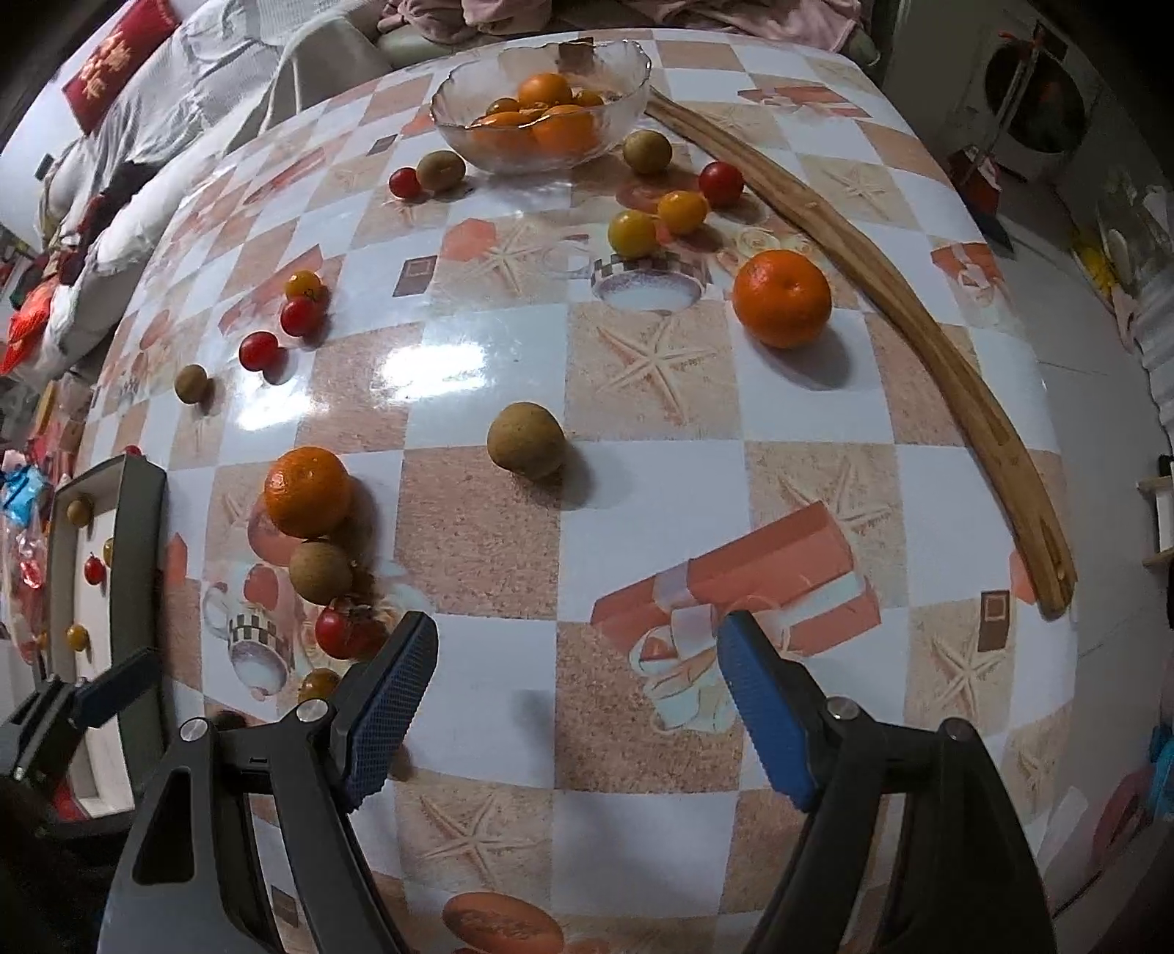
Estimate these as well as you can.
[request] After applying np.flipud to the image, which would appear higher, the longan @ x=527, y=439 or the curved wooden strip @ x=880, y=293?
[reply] the longan
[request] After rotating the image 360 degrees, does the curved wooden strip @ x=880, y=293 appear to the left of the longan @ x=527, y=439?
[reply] no
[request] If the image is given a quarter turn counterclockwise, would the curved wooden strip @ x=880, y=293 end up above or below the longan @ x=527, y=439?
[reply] above
